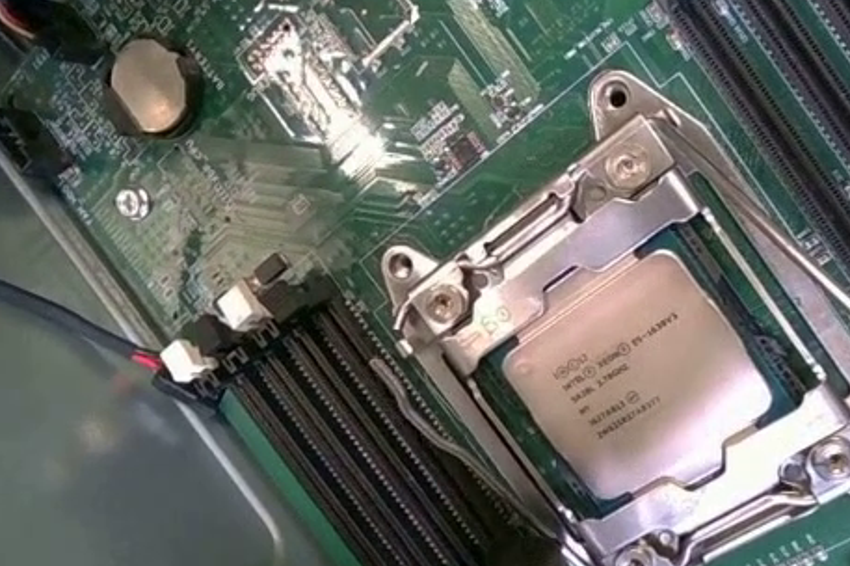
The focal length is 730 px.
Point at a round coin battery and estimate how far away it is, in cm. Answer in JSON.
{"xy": [153, 86], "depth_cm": 16.3}
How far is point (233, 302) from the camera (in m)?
0.156
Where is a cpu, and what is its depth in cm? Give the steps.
Location: (638, 375)
Edges: (574, 291), (705, 474)
Size in pixels = √((705 - 574)² + (474 - 291)²) = 225 px
True size ≈ 4.6 cm
Distance from the camera = focal length × true size / size in pixels = 730 × 4.6 / 225 = 14.9 cm
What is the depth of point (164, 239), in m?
0.179
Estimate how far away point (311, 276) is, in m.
0.170
